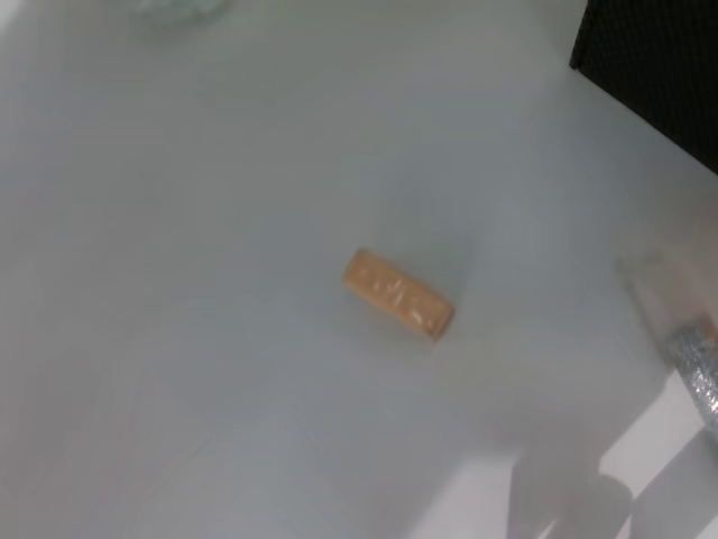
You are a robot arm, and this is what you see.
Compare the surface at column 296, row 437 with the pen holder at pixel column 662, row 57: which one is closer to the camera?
the pen holder at pixel column 662, row 57
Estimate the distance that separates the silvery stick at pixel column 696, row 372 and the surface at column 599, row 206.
5.4 cm
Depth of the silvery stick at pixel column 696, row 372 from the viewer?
19.1 cm
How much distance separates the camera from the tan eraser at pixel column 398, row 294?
19.4 cm
